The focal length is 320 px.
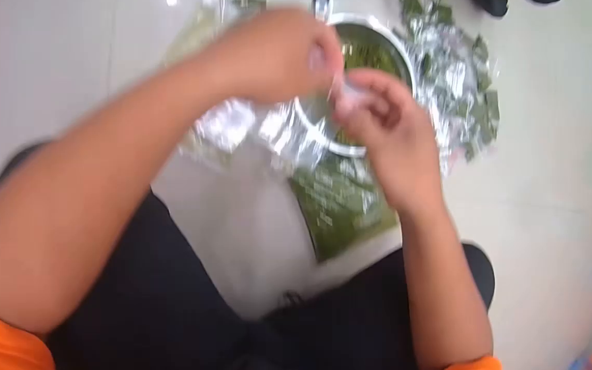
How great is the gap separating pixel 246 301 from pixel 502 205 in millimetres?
723

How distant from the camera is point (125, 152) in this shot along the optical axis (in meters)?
0.157

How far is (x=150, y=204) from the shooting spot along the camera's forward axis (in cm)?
29.9

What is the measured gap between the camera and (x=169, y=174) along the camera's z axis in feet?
1.688

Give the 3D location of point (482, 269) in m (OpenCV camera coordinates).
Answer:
(0.297, 0.122, 0.428)

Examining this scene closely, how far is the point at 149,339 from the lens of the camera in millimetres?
289

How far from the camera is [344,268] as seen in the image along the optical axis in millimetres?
651

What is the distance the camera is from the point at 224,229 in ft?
1.879

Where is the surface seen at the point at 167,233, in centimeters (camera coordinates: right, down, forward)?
(-13.0, 4.9, 30.4)

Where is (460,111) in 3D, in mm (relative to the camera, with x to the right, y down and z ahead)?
(359, -163, 615)

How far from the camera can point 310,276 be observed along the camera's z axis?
64.6 cm

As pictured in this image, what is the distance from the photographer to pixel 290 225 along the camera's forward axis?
59.8 cm

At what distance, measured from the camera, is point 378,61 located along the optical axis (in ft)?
1.772
